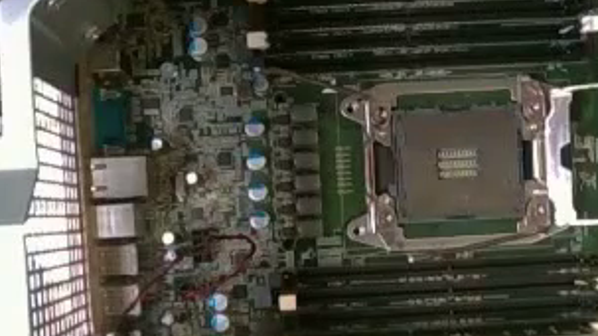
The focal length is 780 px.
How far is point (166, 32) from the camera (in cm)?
35.0
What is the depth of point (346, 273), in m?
0.35
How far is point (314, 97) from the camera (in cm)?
35.4
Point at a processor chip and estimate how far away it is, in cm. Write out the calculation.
Position in the image: (460, 165)
Opposite edges: (398, 167), (522, 161)
Apparent size = √((522 - 398)² + (167 - 161)²) = 124 px
Real size ≈ 5.7 cm
Depth = focal length × real size / apparent size = 780 × 5.7 / 124 = 35.9 cm
